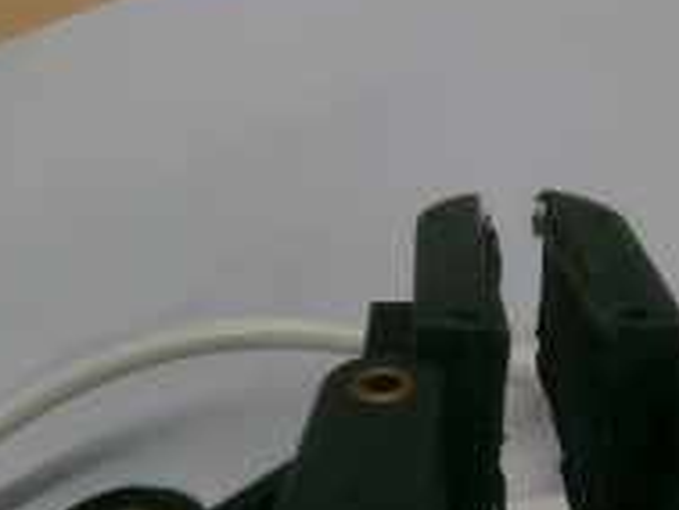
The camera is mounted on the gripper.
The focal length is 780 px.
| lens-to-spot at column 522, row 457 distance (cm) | 19.9 |
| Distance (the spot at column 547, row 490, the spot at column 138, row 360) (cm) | 10.4 |
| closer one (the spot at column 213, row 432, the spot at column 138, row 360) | spot at column 138, row 360 |
